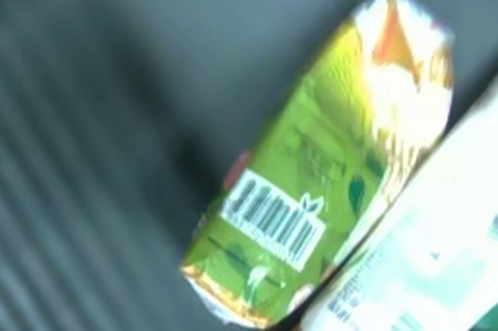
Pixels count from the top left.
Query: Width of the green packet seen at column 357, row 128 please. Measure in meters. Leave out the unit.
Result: 0.054
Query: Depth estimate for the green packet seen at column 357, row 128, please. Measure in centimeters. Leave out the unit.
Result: 23.7
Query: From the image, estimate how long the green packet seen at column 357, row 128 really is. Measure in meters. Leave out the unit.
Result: 0.142
